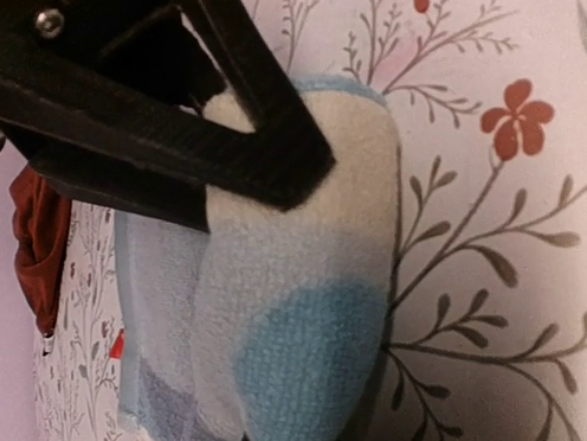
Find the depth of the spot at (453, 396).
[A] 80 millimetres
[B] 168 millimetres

A

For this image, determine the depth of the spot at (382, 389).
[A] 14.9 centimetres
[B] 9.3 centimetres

B

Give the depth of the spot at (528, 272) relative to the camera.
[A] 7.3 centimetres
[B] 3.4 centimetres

A

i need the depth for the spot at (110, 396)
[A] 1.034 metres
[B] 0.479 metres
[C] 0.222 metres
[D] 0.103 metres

C

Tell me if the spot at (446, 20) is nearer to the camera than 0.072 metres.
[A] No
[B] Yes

A

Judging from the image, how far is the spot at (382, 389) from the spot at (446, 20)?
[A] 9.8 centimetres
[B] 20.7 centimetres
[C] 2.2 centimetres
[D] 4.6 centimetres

A

